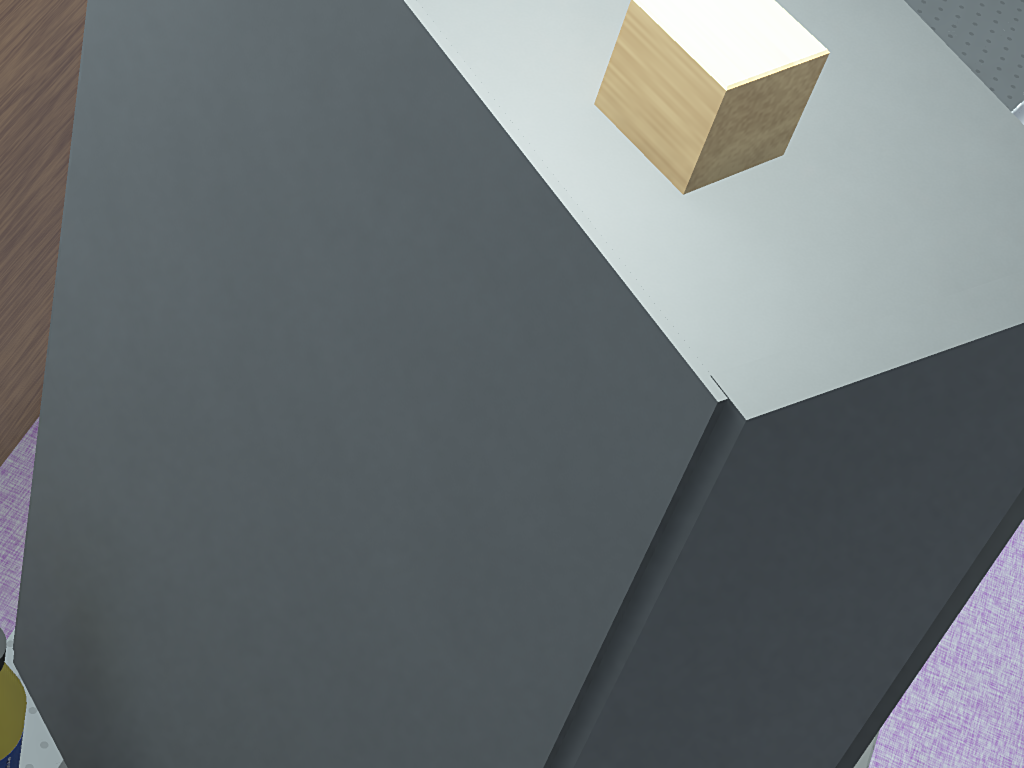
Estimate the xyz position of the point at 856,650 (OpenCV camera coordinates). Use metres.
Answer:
(0.126, 0.098, 0.768)

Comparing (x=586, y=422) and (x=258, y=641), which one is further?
(x=258, y=641)

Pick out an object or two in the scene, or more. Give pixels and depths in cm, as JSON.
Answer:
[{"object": "block", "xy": [709, 85], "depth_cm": 59.7}]

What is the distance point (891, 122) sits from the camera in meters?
0.67

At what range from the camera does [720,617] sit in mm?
668

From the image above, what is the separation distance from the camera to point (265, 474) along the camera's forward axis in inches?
33.02

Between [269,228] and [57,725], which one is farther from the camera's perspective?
[57,725]

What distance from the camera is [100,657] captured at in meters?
1.08

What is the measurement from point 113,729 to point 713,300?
0.60 metres

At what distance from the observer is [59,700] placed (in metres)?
1.16

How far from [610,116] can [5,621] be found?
5.168 ft

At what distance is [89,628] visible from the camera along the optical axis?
107.9cm

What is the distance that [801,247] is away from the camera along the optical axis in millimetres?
620

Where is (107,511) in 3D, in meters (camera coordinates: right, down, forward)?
(-0.194, 0.061, 1.008)

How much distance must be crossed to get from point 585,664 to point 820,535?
85 millimetres

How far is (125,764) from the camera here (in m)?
1.09

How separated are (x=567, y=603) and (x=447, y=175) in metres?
0.14

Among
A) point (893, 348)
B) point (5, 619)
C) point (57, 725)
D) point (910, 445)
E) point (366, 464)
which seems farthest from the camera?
point (5, 619)
